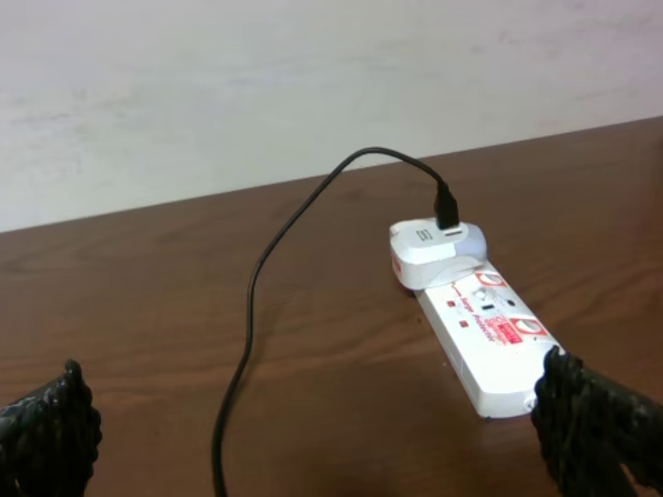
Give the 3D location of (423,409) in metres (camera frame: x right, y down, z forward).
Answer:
(0.057, 0.101, 0.284)

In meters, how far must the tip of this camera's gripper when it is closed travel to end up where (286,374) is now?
0.235

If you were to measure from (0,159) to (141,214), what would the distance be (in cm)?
18.7

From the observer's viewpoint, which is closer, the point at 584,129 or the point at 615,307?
the point at 615,307

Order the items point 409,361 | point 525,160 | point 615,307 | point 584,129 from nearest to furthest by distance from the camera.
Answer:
1. point 409,361
2. point 615,307
3. point 525,160
4. point 584,129

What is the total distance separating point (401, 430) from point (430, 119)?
444 mm

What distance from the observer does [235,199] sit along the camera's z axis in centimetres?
59.2

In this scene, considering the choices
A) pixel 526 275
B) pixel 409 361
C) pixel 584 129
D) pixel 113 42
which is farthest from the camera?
pixel 584 129

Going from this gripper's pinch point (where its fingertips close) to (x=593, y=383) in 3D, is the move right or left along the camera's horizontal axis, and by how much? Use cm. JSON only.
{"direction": "right", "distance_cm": 5.1}

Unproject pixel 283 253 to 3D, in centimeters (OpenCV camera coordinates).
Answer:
(-5.0, 0.5, 46.3)

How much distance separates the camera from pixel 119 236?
541mm

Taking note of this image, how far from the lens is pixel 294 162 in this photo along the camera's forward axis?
0.607m

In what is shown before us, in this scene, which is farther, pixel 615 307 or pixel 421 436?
pixel 615 307

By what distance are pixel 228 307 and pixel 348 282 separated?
0.361 feet

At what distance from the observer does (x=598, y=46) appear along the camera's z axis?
58.7cm

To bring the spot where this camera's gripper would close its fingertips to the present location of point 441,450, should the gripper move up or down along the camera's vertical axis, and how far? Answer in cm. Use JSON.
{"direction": "down", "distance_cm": 8.1}

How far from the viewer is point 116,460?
277 millimetres

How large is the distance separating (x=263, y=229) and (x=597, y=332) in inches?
13.18

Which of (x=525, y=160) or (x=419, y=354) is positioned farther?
(x=525, y=160)

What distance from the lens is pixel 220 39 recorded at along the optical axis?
1.693 feet

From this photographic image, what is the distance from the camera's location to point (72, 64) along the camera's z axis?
50.4cm

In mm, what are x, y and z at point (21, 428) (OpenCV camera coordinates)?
(-51, 30, 70)

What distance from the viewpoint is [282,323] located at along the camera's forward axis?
14.53 inches

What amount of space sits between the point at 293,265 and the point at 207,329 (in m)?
0.107

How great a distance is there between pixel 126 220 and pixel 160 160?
92 mm

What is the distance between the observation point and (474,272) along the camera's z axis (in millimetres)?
345

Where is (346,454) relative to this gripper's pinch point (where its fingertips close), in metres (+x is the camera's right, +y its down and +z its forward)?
(0.014, 0.087, 0.169)
